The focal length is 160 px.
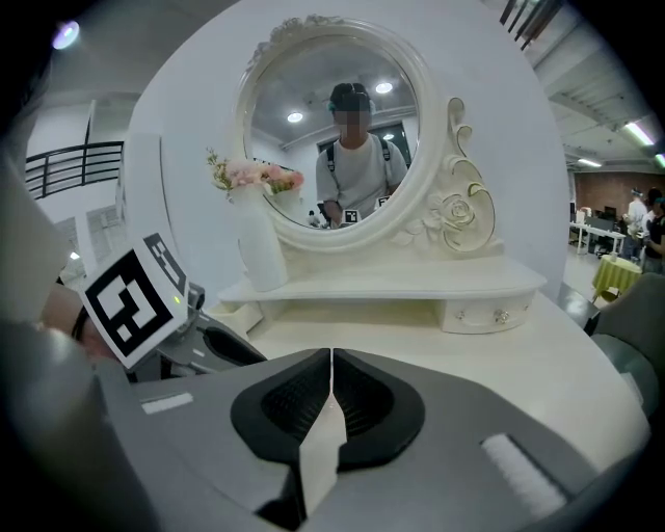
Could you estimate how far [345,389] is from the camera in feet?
0.27

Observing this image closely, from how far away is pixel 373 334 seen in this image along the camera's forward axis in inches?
10.93

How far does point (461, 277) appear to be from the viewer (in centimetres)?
21.5

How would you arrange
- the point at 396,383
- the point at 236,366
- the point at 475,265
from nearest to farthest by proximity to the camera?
the point at 396,383 → the point at 236,366 → the point at 475,265

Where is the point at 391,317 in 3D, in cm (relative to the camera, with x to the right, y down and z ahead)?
(12.0, 10.0, 30.8)

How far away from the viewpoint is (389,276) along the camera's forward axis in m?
0.28

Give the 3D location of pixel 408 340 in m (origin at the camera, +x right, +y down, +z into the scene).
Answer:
(0.129, 0.121, 0.240)

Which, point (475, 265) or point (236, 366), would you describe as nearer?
point (236, 366)

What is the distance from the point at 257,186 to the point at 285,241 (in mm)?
145

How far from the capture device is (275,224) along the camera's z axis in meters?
0.37

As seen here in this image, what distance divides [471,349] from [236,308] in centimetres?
52.9

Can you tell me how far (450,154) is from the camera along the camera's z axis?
213mm

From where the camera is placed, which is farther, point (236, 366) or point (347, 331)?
point (347, 331)

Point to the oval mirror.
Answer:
[334,136]

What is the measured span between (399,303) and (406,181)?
264 millimetres

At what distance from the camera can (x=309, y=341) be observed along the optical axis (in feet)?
0.96

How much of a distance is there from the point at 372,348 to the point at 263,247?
0.30 m

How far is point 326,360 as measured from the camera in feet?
0.32
